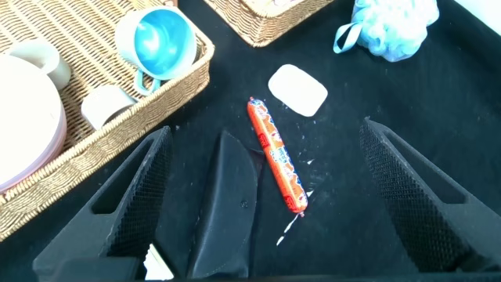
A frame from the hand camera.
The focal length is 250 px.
1. Tell me the distance between the white soap bar at (296,88) and the orange-red sausage stick at (268,136). Report lengths in cm.
10.7
2. Edge to edge, how wide is the white soap bar at (296,88) in cm?
8.8
3. Which of the two, the white soap bar at (296,88) or the orange-red sausage stick, is further from the camera?
white soap bar
